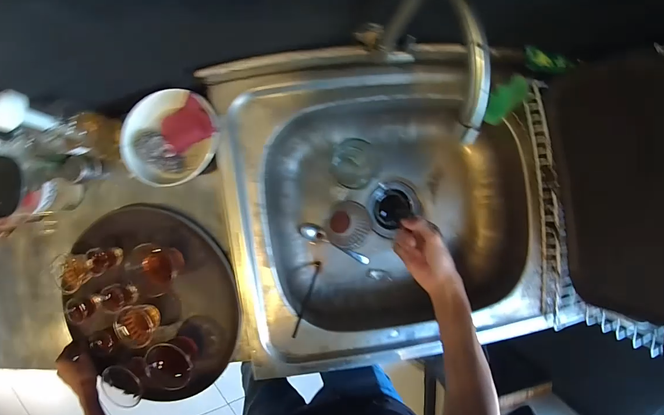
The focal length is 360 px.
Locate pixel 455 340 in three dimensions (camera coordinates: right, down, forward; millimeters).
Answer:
(173, 172, 441)

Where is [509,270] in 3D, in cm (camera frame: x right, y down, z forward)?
(36.3, 11.2, 65.0)

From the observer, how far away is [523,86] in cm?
54.8

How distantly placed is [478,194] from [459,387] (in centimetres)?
39.8

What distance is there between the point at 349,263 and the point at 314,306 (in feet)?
0.372

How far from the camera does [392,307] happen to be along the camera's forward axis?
67.7 centimetres

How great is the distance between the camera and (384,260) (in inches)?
26.74

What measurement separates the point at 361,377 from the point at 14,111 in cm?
67.0

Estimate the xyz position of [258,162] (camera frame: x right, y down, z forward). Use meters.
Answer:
(-0.112, -0.071, 0.544)

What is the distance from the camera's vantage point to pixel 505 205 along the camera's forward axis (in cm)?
66.0

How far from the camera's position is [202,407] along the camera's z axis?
1278mm

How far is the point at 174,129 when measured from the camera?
1.623 ft

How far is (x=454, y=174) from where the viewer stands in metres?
0.693

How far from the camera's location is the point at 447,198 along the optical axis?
69.6 centimetres

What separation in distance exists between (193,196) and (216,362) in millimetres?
277

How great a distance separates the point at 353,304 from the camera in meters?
0.656

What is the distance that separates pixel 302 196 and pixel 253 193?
13.8 cm
